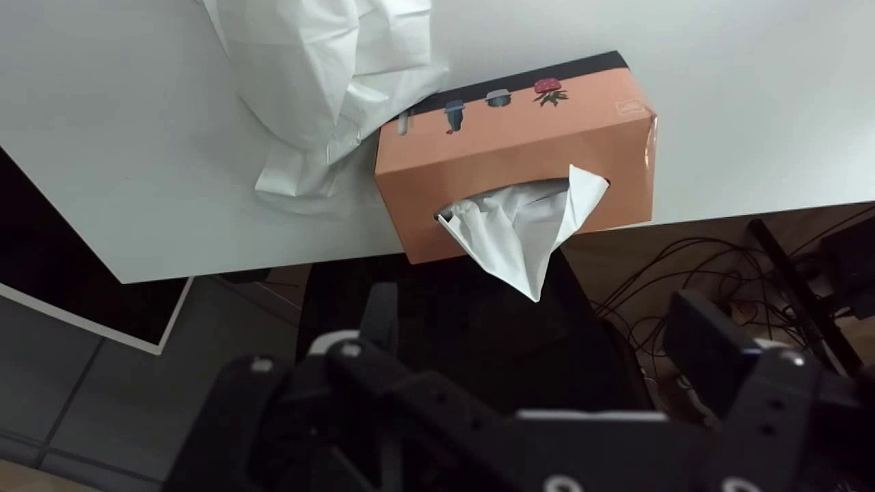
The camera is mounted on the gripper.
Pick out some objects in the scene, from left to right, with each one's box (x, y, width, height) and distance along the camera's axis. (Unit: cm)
white tissue: [204, 0, 243, 200], 43.2 cm
white plastic bag: [256, 66, 190, 131], 47.1 cm
white tissue: [438, 165, 170, 137], 41.4 cm

